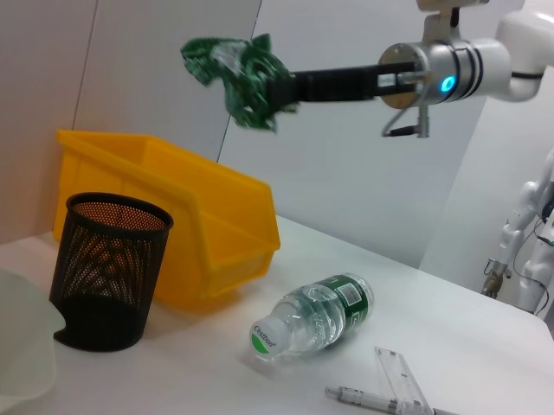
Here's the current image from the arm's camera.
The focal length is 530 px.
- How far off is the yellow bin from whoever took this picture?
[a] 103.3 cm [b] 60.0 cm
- [b]
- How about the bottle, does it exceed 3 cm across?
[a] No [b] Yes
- [b]
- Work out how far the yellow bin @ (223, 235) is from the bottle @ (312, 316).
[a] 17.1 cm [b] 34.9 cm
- [a]
